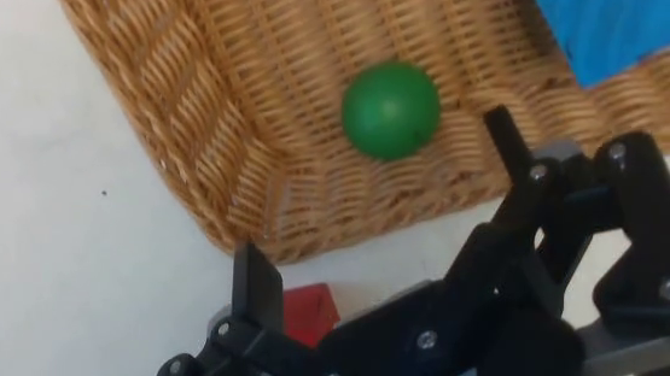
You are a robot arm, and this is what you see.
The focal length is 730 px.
[request] How wide is the green ball where the fingers would close on it? Give it in mm. Roughly is fine.
[reply] 43
[request] Distance of the blue cube near column 617, row 35 relative to the wicker basket near column 210, row 125? Give it in mm. Roughly is fine.
[reply] 179
[request] Depth of the wicker basket from the viewer? Give it in mm. Roughly is fine.
[reply] 355
[request] Depth comparison between the blue cube near column 617, row 35 and the green ball: which is farther?
[reply] green ball
